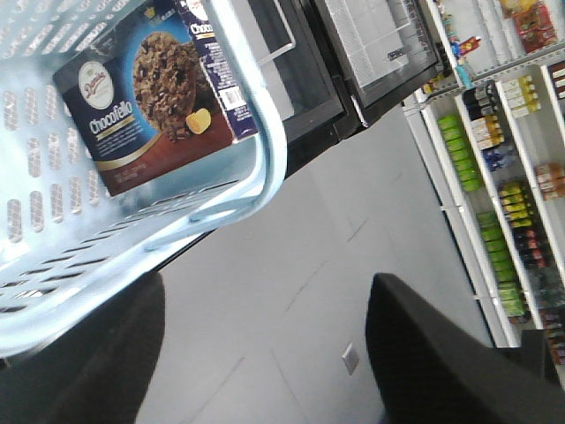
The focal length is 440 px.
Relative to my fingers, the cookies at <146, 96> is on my left.
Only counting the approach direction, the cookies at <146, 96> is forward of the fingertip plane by 0.240 meters.
